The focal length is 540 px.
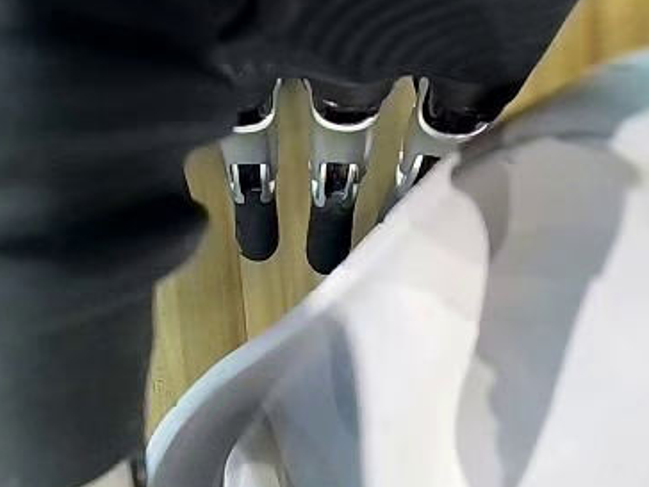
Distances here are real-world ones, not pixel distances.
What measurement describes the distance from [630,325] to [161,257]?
107 mm

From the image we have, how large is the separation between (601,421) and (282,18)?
0.121 metres

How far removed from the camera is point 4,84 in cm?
3.6

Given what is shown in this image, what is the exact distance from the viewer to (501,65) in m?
0.076

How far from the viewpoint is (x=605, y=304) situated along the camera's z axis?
124 mm

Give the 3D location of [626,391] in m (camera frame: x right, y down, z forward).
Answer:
(0.069, 0.034, 0.125)

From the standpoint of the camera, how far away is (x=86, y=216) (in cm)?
4.3

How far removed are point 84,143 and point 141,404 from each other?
27 millimetres

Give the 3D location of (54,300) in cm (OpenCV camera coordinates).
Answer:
(-2.2, 0.5, 4.3)

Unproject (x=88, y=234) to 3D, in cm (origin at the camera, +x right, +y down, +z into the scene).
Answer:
(-2.0, -0.1, 4.4)

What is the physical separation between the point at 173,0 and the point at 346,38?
0.023 metres

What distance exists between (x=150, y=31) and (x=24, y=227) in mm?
18

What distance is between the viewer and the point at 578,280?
12.6 centimetres

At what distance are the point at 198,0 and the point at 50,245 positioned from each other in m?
0.022

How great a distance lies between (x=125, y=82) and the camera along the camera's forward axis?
0.134 ft

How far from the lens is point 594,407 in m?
0.129

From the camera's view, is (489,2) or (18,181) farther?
(489,2)

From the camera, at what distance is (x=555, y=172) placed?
126mm

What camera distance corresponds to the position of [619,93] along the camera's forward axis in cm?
12.2
